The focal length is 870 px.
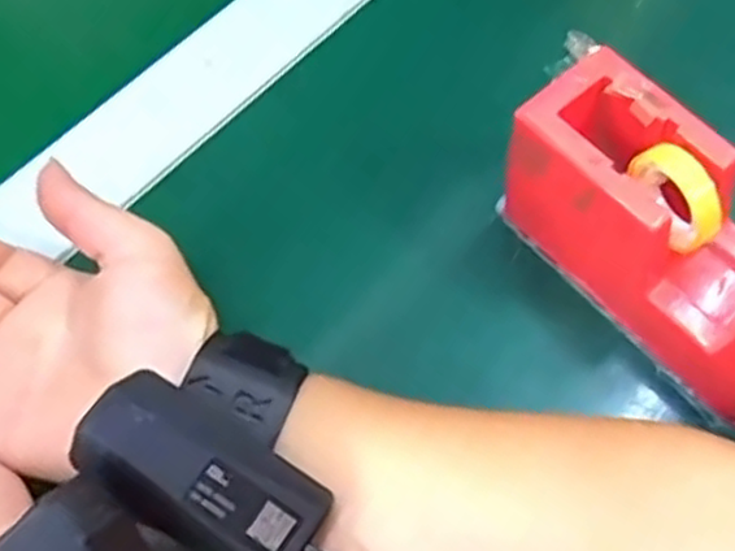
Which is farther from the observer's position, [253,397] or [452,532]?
[253,397]

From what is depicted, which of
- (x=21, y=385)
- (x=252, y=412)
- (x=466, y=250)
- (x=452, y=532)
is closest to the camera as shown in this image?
(x=452, y=532)

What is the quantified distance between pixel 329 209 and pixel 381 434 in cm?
18.9

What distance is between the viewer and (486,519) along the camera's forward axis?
25.8cm

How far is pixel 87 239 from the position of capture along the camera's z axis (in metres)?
0.325

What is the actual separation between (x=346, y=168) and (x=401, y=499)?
0.706 ft

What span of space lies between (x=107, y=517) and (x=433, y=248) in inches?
9.66

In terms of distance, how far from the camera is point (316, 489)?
0.263m

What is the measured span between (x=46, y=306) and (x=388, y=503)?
15.5 centimetres

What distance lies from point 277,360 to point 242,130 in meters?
0.179

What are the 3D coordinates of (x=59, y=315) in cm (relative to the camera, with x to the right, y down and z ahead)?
(-11.0, 1.4, 33.5)

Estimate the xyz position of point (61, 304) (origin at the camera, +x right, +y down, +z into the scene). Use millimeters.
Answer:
(-110, 10, 338)

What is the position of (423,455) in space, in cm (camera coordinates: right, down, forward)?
(1.9, 5.7, 27.8)

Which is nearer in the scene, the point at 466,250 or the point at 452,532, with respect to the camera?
the point at 452,532

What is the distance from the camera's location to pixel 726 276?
316 mm

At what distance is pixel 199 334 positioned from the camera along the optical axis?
305mm

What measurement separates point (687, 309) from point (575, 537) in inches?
3.90

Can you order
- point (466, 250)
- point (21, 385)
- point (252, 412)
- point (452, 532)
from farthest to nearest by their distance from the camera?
point (466, 250) > point (21, 385) > point (252, 412) > point (452, 532)

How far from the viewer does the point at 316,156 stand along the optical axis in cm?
44.4

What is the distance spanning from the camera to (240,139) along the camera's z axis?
45.0 centimetres

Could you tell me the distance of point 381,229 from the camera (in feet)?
1.471

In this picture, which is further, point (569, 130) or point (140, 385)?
point (569, 130)

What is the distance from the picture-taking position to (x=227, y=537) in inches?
9.84
